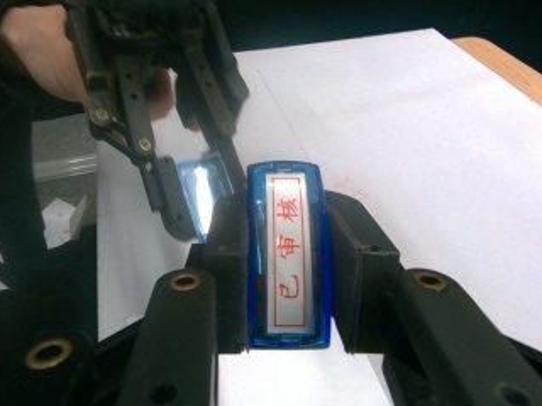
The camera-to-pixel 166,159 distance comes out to 17 cm.
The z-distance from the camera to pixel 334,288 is 9 cm.
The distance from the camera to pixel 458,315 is 6 cm.
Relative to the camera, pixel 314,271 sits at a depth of 9 cm.
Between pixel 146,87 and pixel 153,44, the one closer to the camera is pixel 153,44.
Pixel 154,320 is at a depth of 6 cm.
